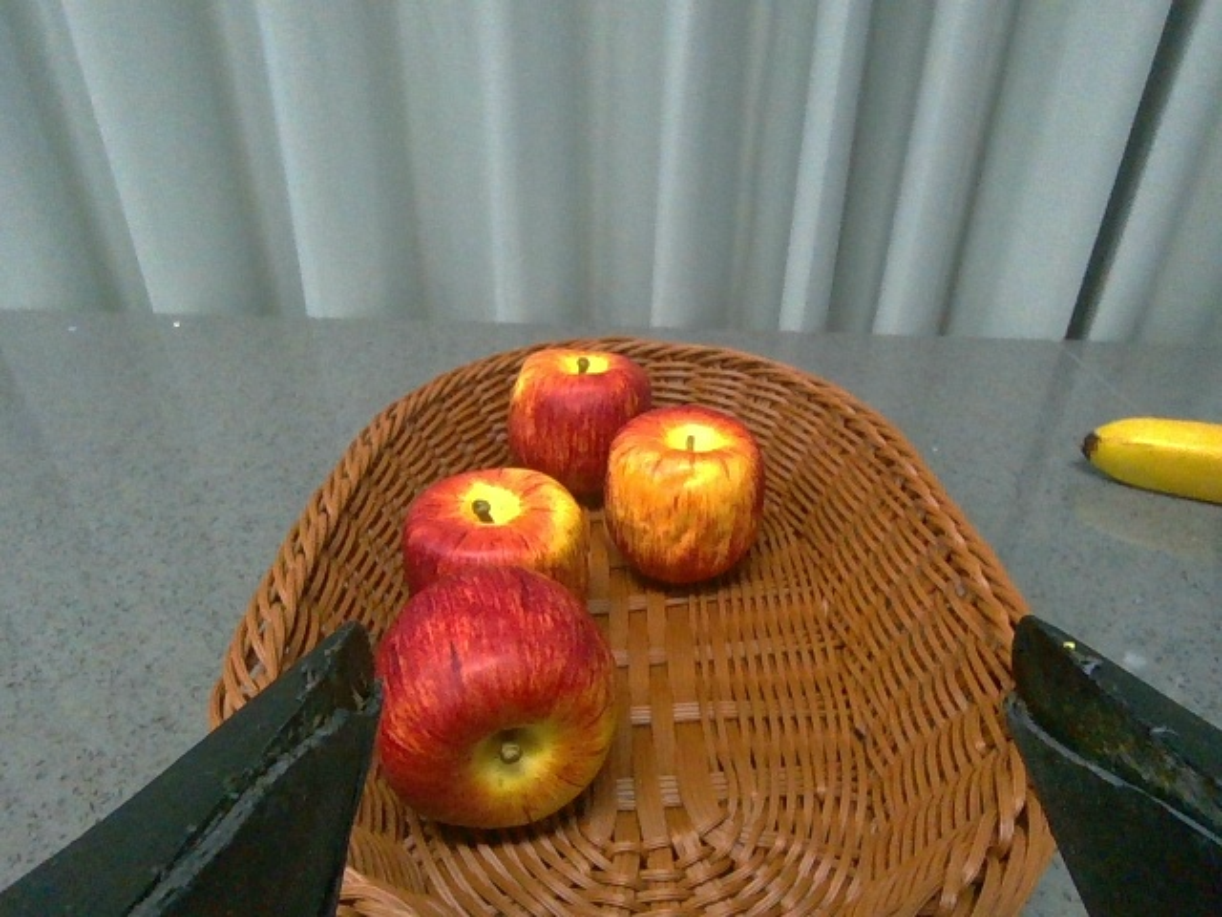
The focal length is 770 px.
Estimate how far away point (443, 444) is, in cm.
37.0
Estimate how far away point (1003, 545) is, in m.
0.379
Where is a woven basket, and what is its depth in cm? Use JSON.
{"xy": [812, 759], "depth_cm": 25.2}
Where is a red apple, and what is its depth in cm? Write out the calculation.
Position in the image: (506, 516)
Edges: (404, 527), (587, 535)
Span in the image = sqrt((587 - 404)^2 + (535 - 527)^2) = 183 px
Actual span: about 6.5 cm
Depth = focal length * actual span / span in the image = 770 * 6.5 / 183 = 27.3 cm
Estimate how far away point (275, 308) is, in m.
0.698
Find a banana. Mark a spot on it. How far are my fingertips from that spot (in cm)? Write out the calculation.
Where the fingertips would meet: pixel (676, 630), depth: about 10.2 cm
Banana: pixel (1156, 453), depth: about 41.3 cm
Forward = object depth - fingertip depth = 41.3 - 10.2 = 31.1 cm
Right of the fingertips: about 29.0 cm
Down from the fingertips: about -3.0 cm
Distance = sqrt(forward^2 + right^2 + down^2) = sqrt(31.1^2 + 29.0^2 + (-3.0)^2) = 42.6 cm
